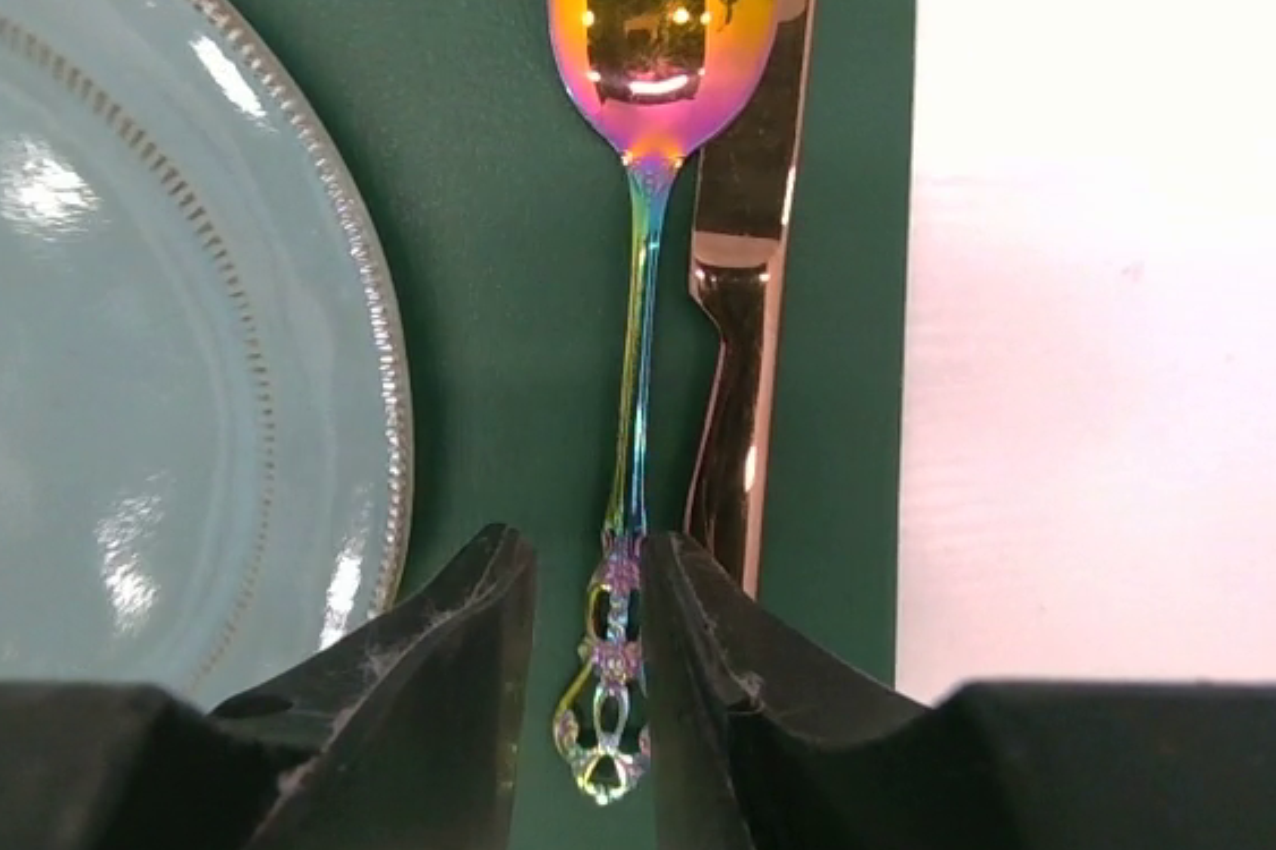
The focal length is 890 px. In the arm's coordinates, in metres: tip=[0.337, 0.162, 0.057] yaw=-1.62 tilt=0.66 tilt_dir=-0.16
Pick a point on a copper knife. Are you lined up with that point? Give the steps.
Copper knife: at (737, 332)
Where the gripper would land, going straight down: (569, 484)
Error right in the picture ≈ 0.034 m
Error up in the picture ≈ 0.033 m
Picture right, in the arm's axes = (cos(yaw), sin(yaw)) = (cos(-1.62), sin(-1.62)) = (-0.049, -0.999)
Picture up, in the arm's axes = (-sin(yaw), cos(yaw)) = (0.999, -0.049)
Move = error right × picture right + error up × picture up = 0.034 × (-0.049, -0.999) + 0.033 × (0.999, -0.049) = (0.031, -0.036) m
Target = tip + move = (0.337, 0.162) + (0.031, -0.036) = (0.368, 0.126) m
Distance to move = √(0.031² + (-0.036)²) = 0.048 m
Lined up (within 0.02 m)? 0.048 ≥ 0.02, so no
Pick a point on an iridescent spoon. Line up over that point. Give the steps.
Iridescent spoon: at (651, 41)
Where the gripper would land, going straight down: (569, 484)
Error right in the picture ≈ 0.013 m
Error up in the picture ≈ 0.085 m
Picture right, in the arm's axes = (cos(yaw), sin(yaw)) = (cos(-1.62), sin(-1.62)) = (-0.049, -0.999)
Picture up, in the arm's axes = (-sin(yaw), cos(yaw)) = (0.999, -0.049)
Move = error right × picture right + error up × picture up = 0.013 × (-0.049, -0.999) + 0.085 × (0.999, -0.049) = (0.084, -0.017) m
Target = tip + move = (0.337, 0.162) + (0.084, -0.017) = (0.421, 0.145) m
Distance to move = √(0.084² + (-0.017)²) = 0.086 m
Lined up to begin with (within 0.02 m)? 0.086 ≥ 0.02, so no
